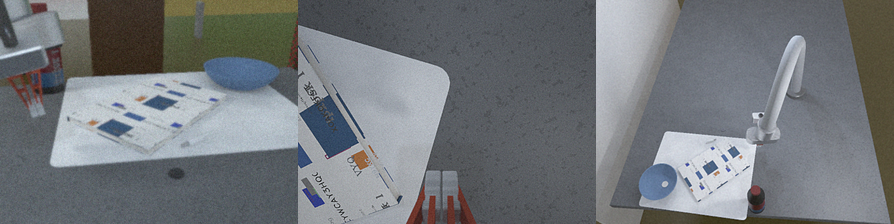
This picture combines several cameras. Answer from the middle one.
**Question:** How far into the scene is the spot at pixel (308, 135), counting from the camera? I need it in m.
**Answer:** 0.147m from the camera.

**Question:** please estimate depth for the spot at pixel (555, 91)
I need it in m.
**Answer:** It's 0.122m away.

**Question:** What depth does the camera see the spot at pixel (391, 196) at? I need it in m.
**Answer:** It's 0.151m away.

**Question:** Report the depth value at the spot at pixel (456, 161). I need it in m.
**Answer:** 0.146m, roughly.

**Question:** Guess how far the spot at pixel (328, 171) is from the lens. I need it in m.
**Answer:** 0.154m or so.

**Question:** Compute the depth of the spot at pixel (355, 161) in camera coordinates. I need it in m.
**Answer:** I'd estimate 0.147m.

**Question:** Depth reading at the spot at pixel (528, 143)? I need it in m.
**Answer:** The depth is 0.134m.

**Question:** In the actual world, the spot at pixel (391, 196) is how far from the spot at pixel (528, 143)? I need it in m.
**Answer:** ~0.120m

